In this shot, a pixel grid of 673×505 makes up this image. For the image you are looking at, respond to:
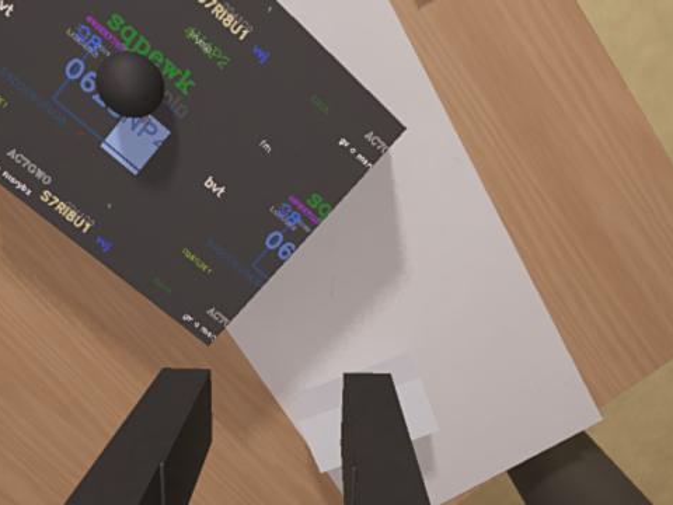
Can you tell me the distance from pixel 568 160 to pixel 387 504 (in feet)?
0.991

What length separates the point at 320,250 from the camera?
1.072ft

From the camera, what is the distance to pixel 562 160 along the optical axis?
1.059 feet

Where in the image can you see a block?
[327, 410]

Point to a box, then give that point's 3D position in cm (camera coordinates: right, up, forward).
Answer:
(171, 171), at (-8.4, 4.1, 24.5)

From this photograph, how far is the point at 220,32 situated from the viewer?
231mm

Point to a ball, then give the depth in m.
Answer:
[129,84], 0.207 m

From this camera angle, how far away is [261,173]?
0.812 ft

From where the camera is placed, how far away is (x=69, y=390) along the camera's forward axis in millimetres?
343

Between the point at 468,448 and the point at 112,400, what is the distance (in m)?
0.268

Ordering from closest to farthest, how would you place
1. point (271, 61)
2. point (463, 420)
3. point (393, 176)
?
1. point (271, 61)
2. point (393, 176)
3. point (463, 420)

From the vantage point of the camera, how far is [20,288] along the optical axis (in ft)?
1.060

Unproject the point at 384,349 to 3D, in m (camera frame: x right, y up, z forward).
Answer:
(0.035, -0.070, 0.347)

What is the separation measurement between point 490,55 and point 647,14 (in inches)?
32.39

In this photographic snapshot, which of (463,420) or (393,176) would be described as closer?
(393,176)

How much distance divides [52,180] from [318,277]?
0.553 ft

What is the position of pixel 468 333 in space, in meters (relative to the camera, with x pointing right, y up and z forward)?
(0.095, -0.058, 0.347)

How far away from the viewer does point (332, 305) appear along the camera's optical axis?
13.25 inches

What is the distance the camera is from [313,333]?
0.341 metres

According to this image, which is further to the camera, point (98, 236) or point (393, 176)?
point (393, 176)
